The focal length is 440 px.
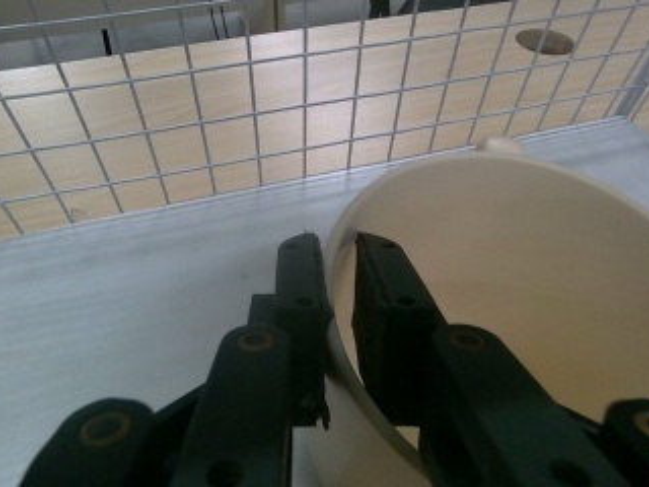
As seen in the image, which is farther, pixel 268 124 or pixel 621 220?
pixel 268 124

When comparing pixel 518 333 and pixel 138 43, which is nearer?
pixel 518 333

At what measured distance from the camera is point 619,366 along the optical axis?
137 mm

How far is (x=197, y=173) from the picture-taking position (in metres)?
0.262

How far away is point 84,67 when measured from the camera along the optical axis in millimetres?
350

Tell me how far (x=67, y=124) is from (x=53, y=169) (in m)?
0.049

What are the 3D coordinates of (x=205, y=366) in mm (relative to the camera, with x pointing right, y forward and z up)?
(-47, 171, -49)

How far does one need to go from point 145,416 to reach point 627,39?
481 millimetres

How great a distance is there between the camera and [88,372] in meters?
0.167

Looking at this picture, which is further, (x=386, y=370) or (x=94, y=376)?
(x=94, y=376)

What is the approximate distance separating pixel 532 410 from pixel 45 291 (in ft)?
0.662

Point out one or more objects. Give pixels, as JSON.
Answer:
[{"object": "wire grid", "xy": [169, 112]}]

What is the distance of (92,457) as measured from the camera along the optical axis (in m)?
0.050

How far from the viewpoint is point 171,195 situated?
249 millimetres

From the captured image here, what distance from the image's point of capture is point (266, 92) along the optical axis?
32.5 cm

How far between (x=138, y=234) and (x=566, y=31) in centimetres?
41.8

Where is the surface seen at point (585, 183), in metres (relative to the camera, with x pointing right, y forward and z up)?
(0.081, 0.143, 0.019)

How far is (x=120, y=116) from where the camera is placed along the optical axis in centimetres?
30.3
